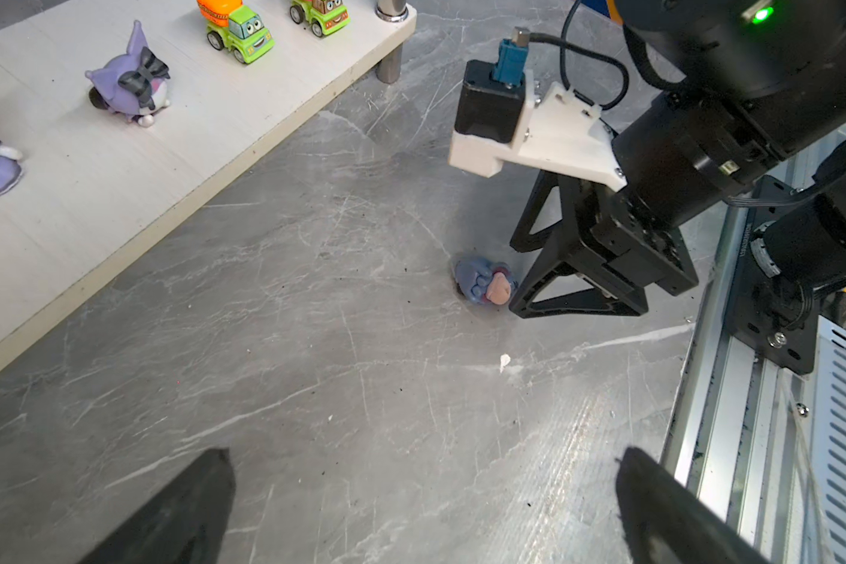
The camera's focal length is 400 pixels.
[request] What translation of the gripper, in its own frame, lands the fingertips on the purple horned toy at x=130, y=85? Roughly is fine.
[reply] left by 7in, up by 2in and forward by 7in
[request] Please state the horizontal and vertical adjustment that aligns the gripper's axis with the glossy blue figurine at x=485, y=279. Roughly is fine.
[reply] right by 2in and down by 3in
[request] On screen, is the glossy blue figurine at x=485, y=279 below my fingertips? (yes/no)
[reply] no
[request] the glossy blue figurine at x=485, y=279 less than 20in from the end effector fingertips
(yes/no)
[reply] yes
